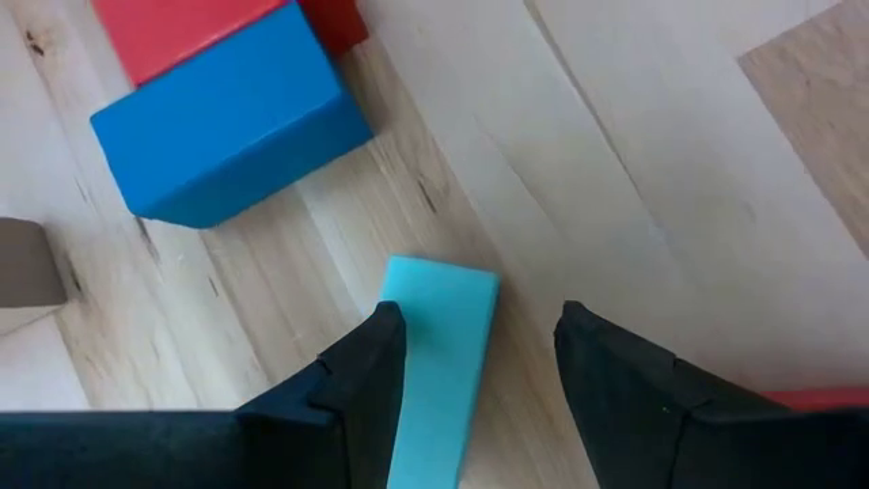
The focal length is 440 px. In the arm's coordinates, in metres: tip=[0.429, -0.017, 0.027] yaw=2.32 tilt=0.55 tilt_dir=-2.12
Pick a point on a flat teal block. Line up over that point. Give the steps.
Flat teal block: pixel (437, 355)
Spot straight below the gripper: (479, 325)
Error right in the image ≈ -0.010 m
Error up in the image ≈ -0.007 m
Image right, in the arm's axes = (cos(yaw), sin(yaw)) = (cos(2.32), sin(2.32)) = (-0.681, 0.732)
Image up, in the arm's axes = (-sin(yaw), cos(yaw)) = (-0.732, -0.681)
Move = error right * image right + error up * image up = -0.010 * (-0.681, 0.732) + (-0.007) * (-0.732, -0.681) = (0.012, -0.003) m
Target = tip + move = (0.429, -0.017) + (0.012, -0.003) = (0.441, -0.020) m
Length of the move = sqrt(0.012^2 + (-0.003)^2) = 0.012 m
Already lined up (within 0.02 m)? 0.012 < 0.02, so yes
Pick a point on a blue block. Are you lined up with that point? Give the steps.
Blue block: pixel (232, 114)
Spot straight below the gripper: (479, 325)
Error right in the image ≈ -0.057 m
Error up in the image ≈ 0.050 m
Image right, in the arm's axes = (cos(yaw), sin(yaw)) = (cos(2.32), sin(2.32)) = (-0.681, 0.732)
Image up, in the arm's axes = (-sin(yaw), cos(yaw)) = (-0.732, -0.681)
Move = error right * image right + error up * image up = -0.057 * (-0.681, 0.732) + 0.050 * (-0.732, -0.681) = (0.002, -0.076) m
Target = tip + move = (0.429, -0.017) + (0.002, -0.076) = (0.431, -0.093) m
Length of the move = sqrt(0.002^2 + (-0.076)^2) = 0.076 m
Lined up (within 0.02 m)? 0.076 >= 0.02, so no
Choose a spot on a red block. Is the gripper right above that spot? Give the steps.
Red block: pixel (192, 29)
Spot straight below the gripper: (479, 325)
Error right in the image ≈ -0.068 m
Error up in the image ≈ 0.073 m
Image right, in the arm's axes = (cos(yaw), sin(yaw)) = (cos(2.32), sin(2.32)) = (-0.681, 0.732)
Image up, in the arm's axes = (-sin(yaw), cos(yaw)) = (-0.732, -0.681)
Move = error right * image right + error up * image up = -0.068 * (-0.681, 0.732) + 0.073 * (-0.732, -0.681) = (-0.007, -0.099) m
Target = tip + move = (0.429, -0.017) + (-0.007, -0.099) = (0.422, -0.116) m
Length of the move = sqrt((-0.007)^2 + (-0.099)^2) = 0.099 m
Lined up (within 0.02 m)? 0.099 >= 0.02, so no
